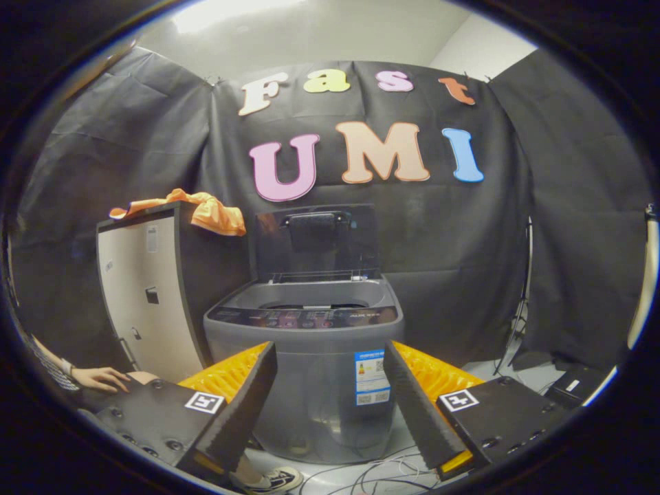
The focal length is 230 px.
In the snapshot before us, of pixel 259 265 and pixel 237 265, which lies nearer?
pixel 237 265

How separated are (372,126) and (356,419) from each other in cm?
102.8

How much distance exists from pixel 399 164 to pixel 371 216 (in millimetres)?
247

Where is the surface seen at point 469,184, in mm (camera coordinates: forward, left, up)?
(728, -540, 289)

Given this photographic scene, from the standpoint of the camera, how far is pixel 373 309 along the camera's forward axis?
1.226 feet

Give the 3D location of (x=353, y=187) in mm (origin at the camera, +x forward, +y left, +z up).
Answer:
(768, -83, 244)

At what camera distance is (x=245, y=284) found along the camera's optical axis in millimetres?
530

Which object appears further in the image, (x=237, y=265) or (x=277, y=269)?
(x=277, y=269)

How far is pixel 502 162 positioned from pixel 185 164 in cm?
132.1

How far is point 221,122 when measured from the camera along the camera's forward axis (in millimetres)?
815

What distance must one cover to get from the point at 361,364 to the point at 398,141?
814 mm

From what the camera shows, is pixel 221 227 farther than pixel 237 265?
No

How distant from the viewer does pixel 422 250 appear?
76.0 centimetres

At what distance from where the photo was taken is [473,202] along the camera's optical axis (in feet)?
2.396

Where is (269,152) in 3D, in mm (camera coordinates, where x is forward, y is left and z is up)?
(807, 241, 438)

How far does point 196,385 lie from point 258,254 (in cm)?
80.6

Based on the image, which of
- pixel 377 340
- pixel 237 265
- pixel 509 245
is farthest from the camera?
pixel 509 245

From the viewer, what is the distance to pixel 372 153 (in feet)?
2.414

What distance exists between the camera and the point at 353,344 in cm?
30.6

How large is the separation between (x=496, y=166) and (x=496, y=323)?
812 mm

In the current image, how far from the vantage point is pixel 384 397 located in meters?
0.310

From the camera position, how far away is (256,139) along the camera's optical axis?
813 mm

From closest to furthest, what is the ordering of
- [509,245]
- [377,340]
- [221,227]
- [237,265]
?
1. [377,340]
2. [221,227]
3. [237,265]
4. [509,245]
